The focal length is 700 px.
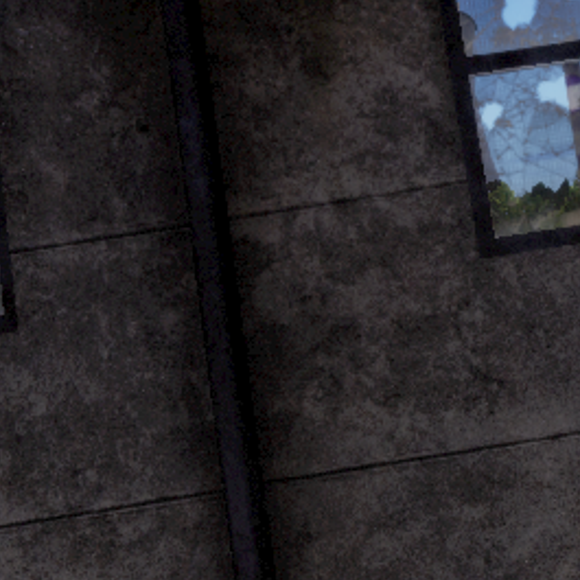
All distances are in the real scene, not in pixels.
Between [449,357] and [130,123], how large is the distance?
6.83 ft

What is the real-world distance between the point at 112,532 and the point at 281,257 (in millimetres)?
1612

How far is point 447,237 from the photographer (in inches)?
140

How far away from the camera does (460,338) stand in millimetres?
3554

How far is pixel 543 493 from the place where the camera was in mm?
3466

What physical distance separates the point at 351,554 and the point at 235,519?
2.06ft

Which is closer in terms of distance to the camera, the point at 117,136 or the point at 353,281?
the point at 353,281

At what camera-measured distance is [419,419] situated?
3.60 m

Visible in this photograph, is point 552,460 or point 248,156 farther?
point 248,156

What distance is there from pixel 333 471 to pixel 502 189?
19.1 m

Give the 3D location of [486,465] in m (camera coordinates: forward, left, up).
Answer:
(3.53, -1.01, -0.89)

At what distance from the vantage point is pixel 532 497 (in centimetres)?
348

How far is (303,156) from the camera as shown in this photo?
3730 millimetres

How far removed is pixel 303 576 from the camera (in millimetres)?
3733

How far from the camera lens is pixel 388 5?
3.63 m

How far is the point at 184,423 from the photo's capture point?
12.7 feet

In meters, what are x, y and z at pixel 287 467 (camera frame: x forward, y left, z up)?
(3.75, -0.02, -0.89)

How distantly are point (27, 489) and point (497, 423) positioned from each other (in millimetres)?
2401

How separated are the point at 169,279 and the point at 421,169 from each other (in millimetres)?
1424

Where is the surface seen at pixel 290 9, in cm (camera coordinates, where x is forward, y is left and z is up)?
(374, -1, 151)
